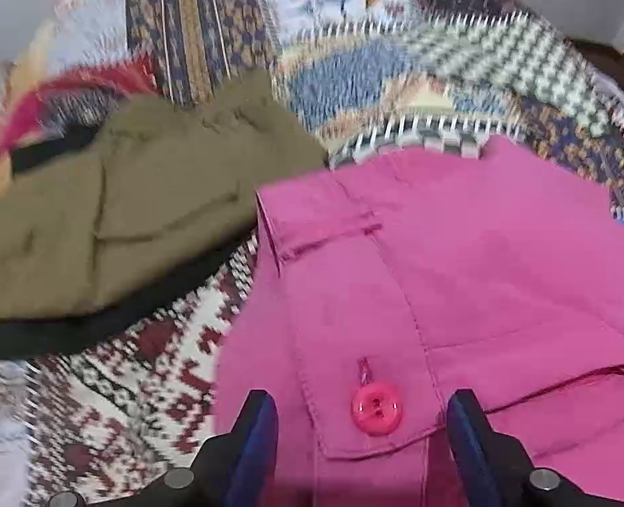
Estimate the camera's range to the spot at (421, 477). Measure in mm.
109 mm.
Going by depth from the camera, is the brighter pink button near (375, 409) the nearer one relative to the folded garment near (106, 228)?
Yes.
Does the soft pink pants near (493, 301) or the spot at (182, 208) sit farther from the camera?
The spot at (182, 208).
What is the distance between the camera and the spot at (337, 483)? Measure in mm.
109 mm.
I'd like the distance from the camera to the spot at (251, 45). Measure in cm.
45.8 cm.
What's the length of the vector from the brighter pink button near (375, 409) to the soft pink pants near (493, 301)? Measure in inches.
2.3 in.
